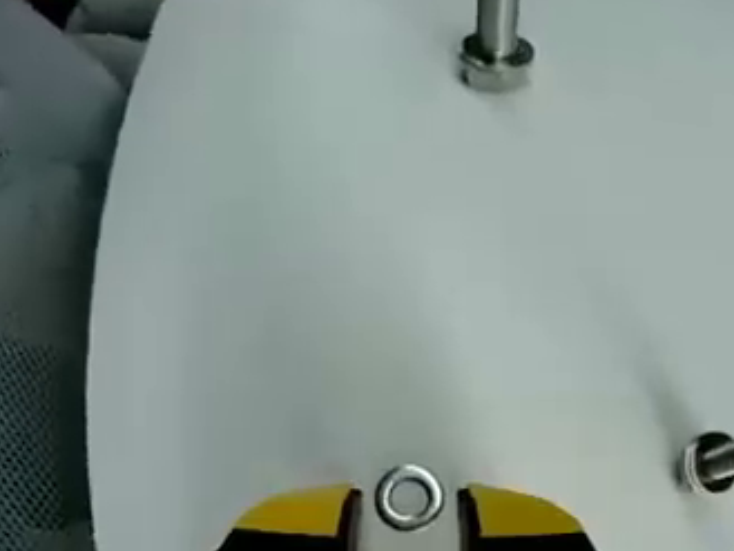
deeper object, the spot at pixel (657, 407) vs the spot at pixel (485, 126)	The spot at pixel (485, 126)
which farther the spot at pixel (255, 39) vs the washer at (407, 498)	The spot at pixel (255, 39)
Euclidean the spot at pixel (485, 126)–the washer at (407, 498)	0.153 metres
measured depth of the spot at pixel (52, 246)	0.190 metres
